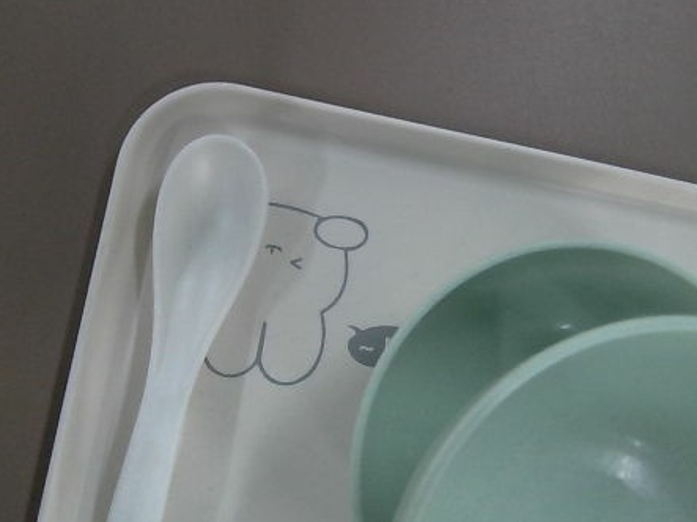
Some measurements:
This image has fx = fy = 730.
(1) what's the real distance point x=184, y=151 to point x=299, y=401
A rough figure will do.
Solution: 9 centimetres
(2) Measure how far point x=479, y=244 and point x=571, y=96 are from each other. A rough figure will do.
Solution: 7 centimetres
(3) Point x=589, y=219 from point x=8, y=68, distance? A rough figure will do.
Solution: 22 centimetres
